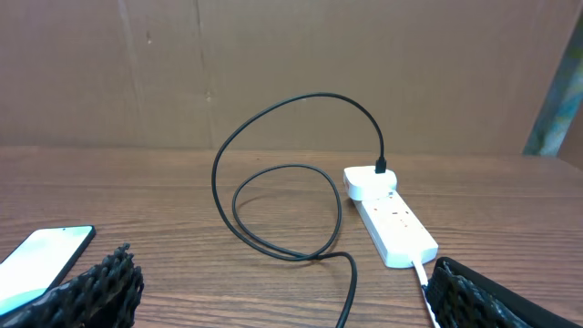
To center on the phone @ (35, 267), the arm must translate left.
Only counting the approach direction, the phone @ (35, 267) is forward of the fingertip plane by 17.2 cm.
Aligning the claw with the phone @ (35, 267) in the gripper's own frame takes 28.1 cm to the left and 16.8 cm down.
